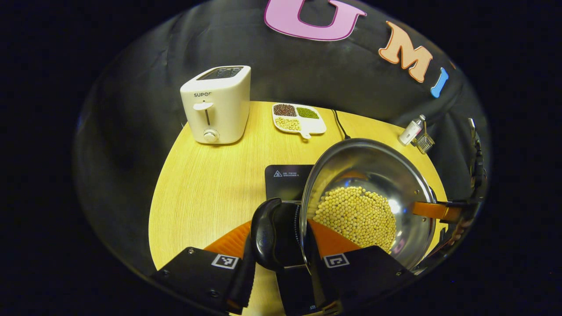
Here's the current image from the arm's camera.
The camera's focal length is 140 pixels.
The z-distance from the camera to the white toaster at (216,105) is 20.7 cm.
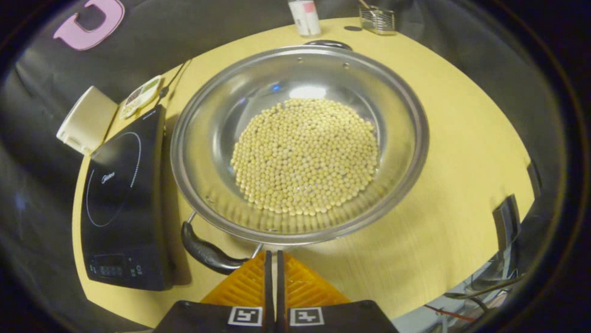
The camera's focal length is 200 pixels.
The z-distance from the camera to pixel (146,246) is 15.8 cm.
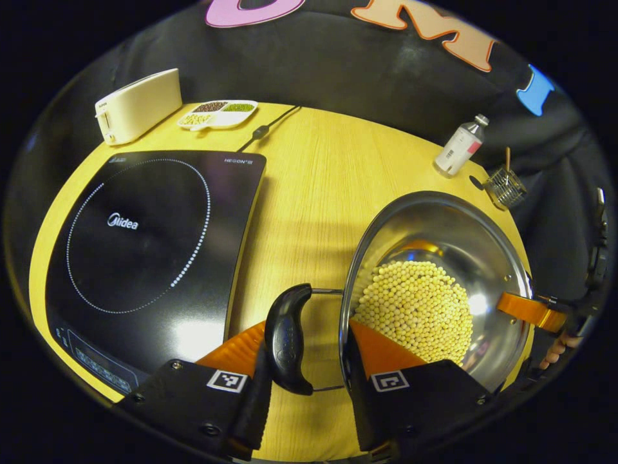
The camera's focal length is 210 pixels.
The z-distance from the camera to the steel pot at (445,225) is 18.2 cm.
